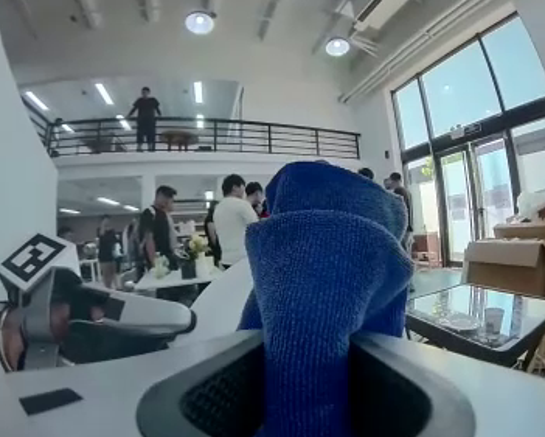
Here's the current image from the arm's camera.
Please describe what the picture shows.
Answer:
A gripper holds a blue cloth above a white surface in a bright, high-ceilinged hall, with several people standing in the background and one person on an upper level behind a railing.
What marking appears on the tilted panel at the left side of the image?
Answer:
A black-and-white square marker pattern
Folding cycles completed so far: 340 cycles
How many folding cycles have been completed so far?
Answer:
340 cycles
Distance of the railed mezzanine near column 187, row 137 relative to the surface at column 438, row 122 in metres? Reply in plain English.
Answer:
I get 5.58 meters.
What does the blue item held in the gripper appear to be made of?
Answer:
It appears to be made of soft, textured fabric, similar to towelling.
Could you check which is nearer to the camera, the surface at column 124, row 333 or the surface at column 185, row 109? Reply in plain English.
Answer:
It's the surface at column 124, row 333.
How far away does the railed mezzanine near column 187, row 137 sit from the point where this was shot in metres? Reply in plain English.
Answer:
5.18 meters from the camera.
